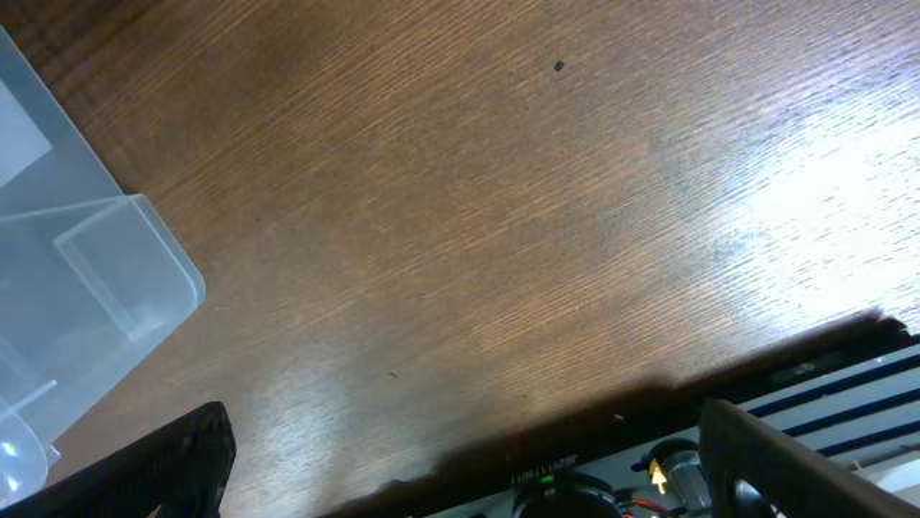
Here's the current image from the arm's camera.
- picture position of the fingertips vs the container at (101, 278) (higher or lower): lower
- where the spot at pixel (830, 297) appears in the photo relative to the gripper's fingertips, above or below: above
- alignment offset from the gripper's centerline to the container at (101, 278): 223 mm to the left; 61 mm down
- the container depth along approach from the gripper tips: 184 mm
